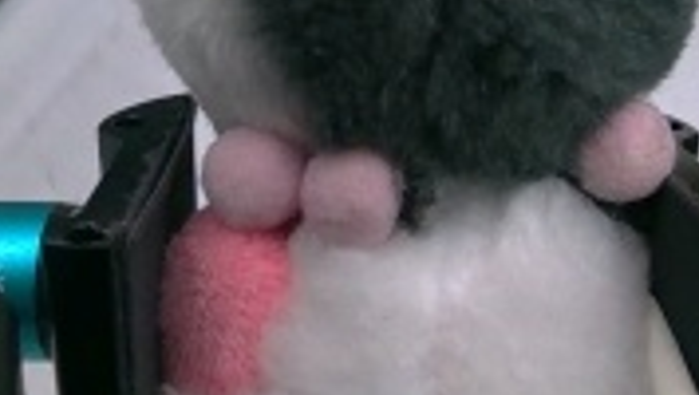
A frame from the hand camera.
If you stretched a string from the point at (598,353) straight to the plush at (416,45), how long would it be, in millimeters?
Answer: 33 millimeters
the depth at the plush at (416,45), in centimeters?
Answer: 7.3 centimeters
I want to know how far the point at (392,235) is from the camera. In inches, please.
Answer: 3.2 inches
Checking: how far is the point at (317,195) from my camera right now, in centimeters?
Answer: 7.9 centimeters
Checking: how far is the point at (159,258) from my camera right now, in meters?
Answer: 0.084 meters
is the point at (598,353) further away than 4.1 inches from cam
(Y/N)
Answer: N
